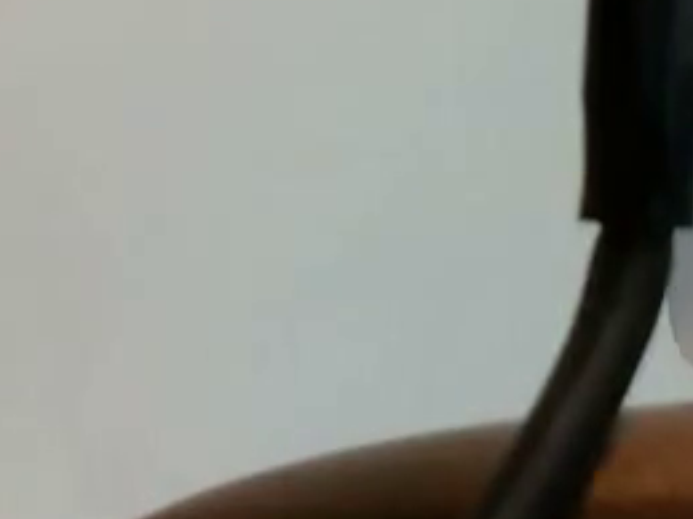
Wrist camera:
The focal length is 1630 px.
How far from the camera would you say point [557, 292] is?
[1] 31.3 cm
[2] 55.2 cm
2
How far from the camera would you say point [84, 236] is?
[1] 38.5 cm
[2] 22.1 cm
1
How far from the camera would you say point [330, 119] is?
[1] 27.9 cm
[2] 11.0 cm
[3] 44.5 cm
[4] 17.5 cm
3
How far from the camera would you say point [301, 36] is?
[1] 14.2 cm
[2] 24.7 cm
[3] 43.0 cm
3
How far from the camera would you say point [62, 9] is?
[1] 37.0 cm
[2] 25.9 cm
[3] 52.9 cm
1
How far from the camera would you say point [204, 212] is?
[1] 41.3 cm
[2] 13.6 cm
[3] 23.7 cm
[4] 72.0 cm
1
